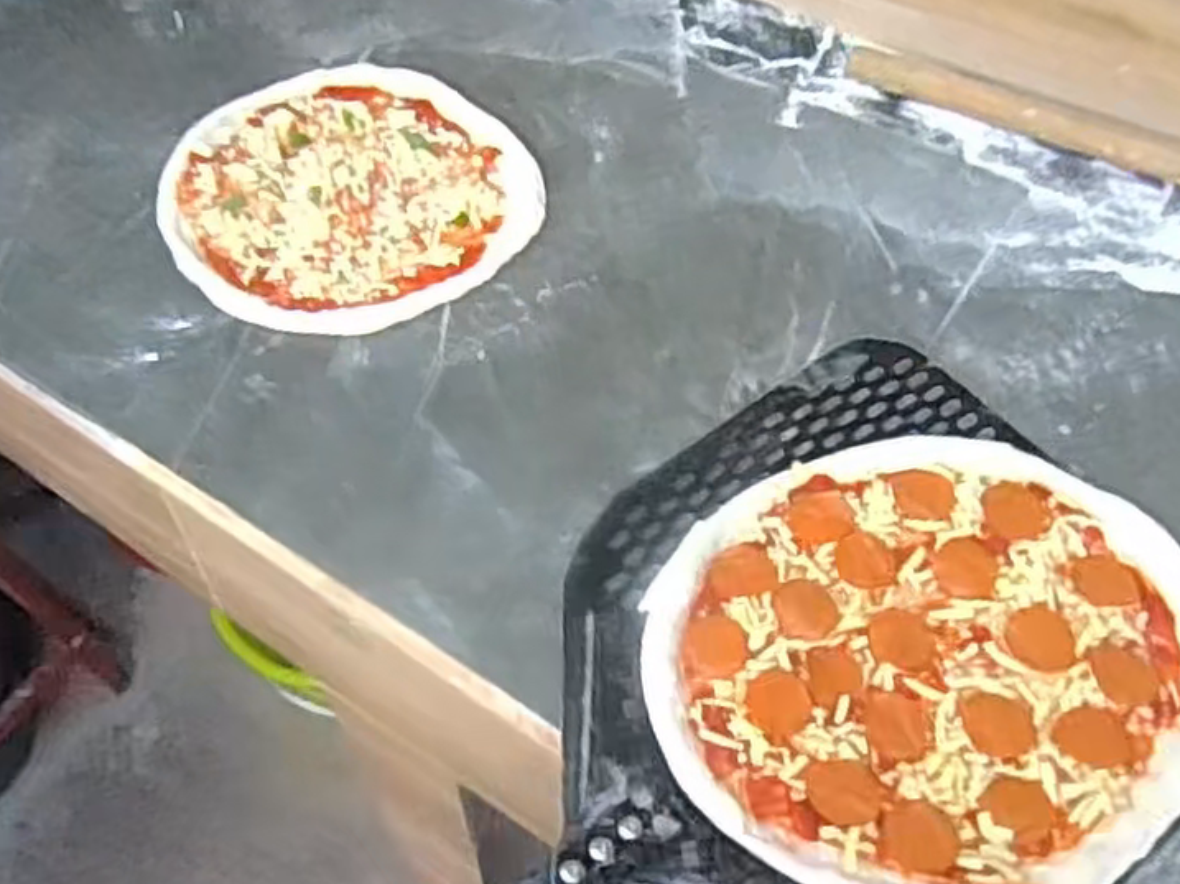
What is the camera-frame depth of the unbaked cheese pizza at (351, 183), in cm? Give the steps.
Edge pixels: (155, 200), (547, 200)
True span parallel to the image plane ≈ 33.0 cm
Apparent span = 547 − 155 = 392 px
Focal length ≈ 1110 px
Distance = focal length × true span ÷ apparent span = 1110 × 33.0 ÷ 392 = 93.4 cm
